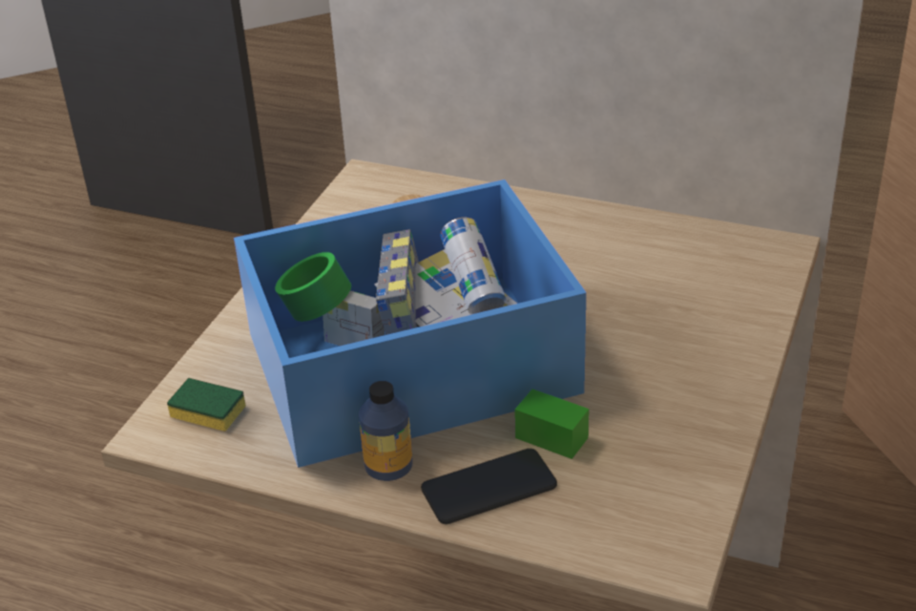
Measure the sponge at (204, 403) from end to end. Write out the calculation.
Physical span ~ 9.4 cm
Endpoints: (172, 396), (239, 412)
Span in the image = sqrt((239 - 172)**2 + (412 - 396)**2) = 69 px
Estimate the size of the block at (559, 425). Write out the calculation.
Physical span ~ 10.0 cm
Endpoints: (515, 409), (587, 436)
Span in the image = sqrt((587 - 515)**2 + (436 - 409)**2) = 77 px
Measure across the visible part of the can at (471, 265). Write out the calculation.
Physical span ~ 5.1 cm
Endpoints: (454, 272), (490, 258)
Span in the image = sqrt((490 - 454)**2 + (272 - 258)**2) = 39 px
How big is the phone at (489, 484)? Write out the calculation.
Physical span ~ 15.9 cm
Endpoints: (430, 504), (547, 466)
Span in the image = sqrt((547 - 430)**2 + (504 - 466)**2) = 123 px
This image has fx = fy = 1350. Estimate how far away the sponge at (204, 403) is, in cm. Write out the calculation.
Distance from the camera = focal length * physical span / span in the image = 1350 * 9.4 / 69 = 183.9 cm
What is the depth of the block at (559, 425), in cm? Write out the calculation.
Distance from the camera = focal length * physical span / span in the image = 1350 * 10.0 / 77 = 175.3 cm
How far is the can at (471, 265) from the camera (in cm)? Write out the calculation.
Distance from the camera = focal length * physical span / span in the image = 1350 * 5.1 / 39 = 176.5 cm
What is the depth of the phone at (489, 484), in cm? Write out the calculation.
Distance from the camera = focal length * physical span / span in the image = 1350 * 15.9 / 123 = 174.5 cm
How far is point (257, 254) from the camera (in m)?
1.88
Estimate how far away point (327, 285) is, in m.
1.82
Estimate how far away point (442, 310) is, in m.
1.82
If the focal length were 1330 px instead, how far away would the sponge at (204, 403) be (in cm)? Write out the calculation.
Distance from the camera = focal length * physical span / span in the image = 1330 * 9.4 / 69 = 181.2 cm
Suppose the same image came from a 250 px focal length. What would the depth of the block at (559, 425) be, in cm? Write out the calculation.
Distance from the camera = focal length * physical span / span in the image = 250 * 10.0 / 77 = 32.5 cm
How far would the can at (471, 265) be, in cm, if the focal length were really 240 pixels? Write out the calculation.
Distance from the camera = focal length * physical span / span in the image = 240 * 5.1 / 39 = 31.4 cm
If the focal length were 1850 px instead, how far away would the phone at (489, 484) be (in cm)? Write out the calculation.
Distance from the camera = focal length * physical span / span in the image = 1850 * 15.9 / 123 = 239.1 cm
